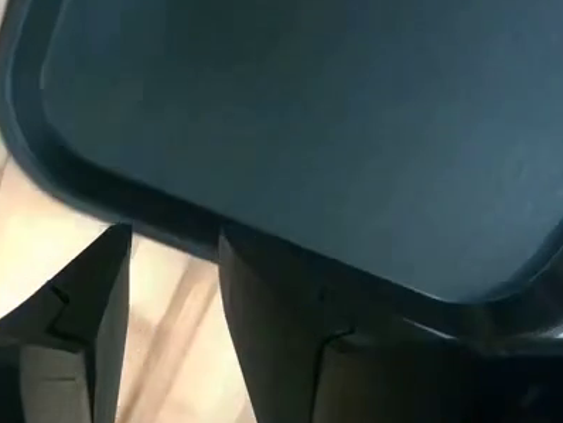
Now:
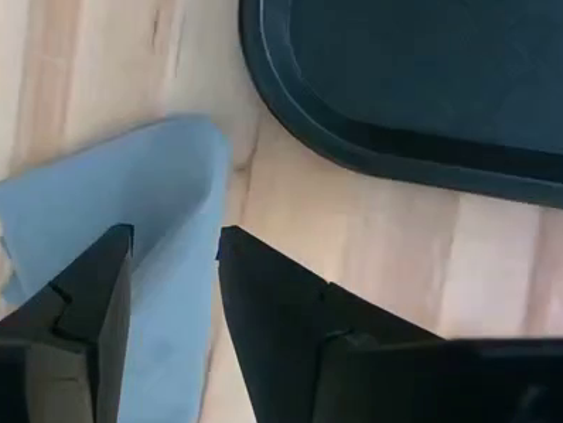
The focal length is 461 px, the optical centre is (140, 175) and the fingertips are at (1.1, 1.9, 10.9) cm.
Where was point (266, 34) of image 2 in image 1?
[13, 82]
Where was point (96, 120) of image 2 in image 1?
out of view
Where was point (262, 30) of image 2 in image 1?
[8, 79]
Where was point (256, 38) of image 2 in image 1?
[2, 84]
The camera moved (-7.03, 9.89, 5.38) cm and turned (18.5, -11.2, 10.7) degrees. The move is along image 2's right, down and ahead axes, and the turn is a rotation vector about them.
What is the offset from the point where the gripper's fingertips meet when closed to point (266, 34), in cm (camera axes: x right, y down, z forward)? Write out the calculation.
Match in image 1: (13, 82)
Lens distortion: small
Corrected for the turn = (13, 82) rotated by (-18.5, 11.2, -10.7) degrees = (106, 249)
Parallax in y = 249 - 34 = 215 px
Pixels from centre = 249 - 175 = 74 px
Depth = (focal length * move down - pixels from centre * move ahead) / parallax = (461 * 9.89 - 74 * 5.38) / 215 = (4559.29 - 398.12) / 215 = 4161.17 / 215 = 19.4 cm
Right of the camera = (x - centre x) * depth / focal length = (266 - 140) * 19.4 / 461 = 5.3 cm
Down from the camera = (y - centre y) * depth / focal length = (34 - 175) * 19.4 / 461 = -5.9 cm
Offset = (right, down, depth) - fingertips = (5.3, -5.9, 19.4) - (1.1, 1.9, 10.9) = (4.2, -7.8, 8.5) cm
Between the fingers? no
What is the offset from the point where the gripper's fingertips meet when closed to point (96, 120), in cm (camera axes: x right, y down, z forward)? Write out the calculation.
Match in image 1: out of view, so can't triangulate
Estimated depth: about 22.2 cm
Right of the camera = (x - centre x) * depth / focal length = (96 - 140) * 22.2 / 461 = -2.1 cm
Down from the camera = (y - centre y) * depth / focal length = (120 - 175) * 22.2 / 461 = -2.6 cm
Offset = (right, down, depth) - fingertips = (-2.1, -2.6, 22.2) - (1.1, 1.9, 10.9) = (-3.2, -4.5, 11.3) cm
Between the fingers? no
